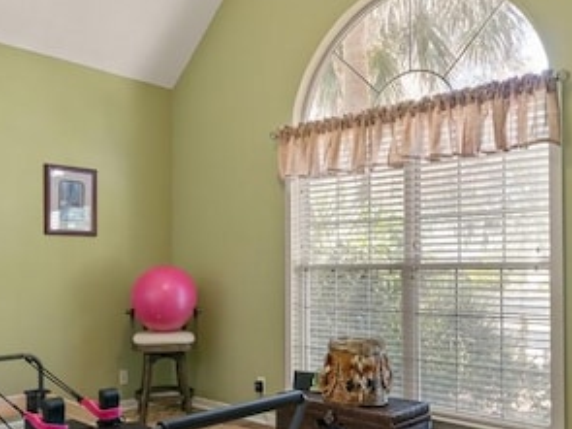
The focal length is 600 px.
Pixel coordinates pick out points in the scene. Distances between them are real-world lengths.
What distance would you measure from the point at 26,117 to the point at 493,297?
3.56 meters

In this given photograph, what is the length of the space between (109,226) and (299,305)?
1800 mm

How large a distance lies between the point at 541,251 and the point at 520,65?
1036 millimetres

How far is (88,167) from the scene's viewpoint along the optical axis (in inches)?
195

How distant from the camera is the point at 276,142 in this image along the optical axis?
4583 mm

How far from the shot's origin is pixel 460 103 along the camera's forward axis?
138 inches

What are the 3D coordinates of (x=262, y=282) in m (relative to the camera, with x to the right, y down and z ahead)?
(-0.18, 0.53, 4.60)

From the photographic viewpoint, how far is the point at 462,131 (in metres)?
3.48

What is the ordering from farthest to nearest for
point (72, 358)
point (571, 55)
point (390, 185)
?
point (72, 358) → point (390, 185) → point (571, 55)

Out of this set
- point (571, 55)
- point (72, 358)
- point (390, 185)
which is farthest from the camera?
point (72, 358)

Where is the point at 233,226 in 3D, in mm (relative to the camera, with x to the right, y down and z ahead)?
(-423, 109, 4875)

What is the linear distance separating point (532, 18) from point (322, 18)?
59.0 inches

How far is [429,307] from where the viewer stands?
3.65 meters

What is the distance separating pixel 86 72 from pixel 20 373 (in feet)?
7.93

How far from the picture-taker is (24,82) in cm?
462

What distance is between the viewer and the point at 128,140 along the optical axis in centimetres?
524

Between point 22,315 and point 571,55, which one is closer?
point 571,55

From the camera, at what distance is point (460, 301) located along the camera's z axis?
3509mm

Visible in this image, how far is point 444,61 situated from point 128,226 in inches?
114

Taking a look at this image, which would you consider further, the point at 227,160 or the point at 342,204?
the point at 227,160

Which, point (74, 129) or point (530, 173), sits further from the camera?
point (74, 129)

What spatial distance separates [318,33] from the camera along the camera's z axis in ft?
14.4

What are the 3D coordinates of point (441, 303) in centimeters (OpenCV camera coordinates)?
(94, 55, 359)
